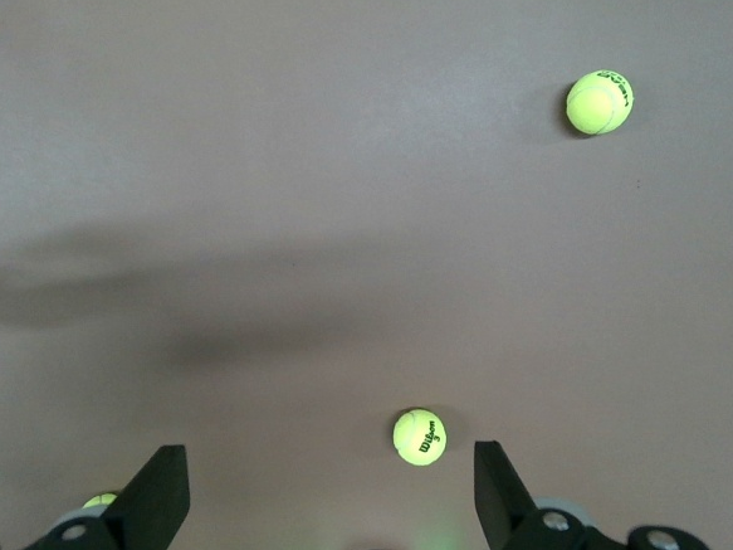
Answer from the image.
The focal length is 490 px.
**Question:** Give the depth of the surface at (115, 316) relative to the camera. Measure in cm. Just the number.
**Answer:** 64.8

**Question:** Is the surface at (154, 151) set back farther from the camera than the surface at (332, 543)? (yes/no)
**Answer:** No

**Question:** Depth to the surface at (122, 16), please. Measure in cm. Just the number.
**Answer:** 56.4

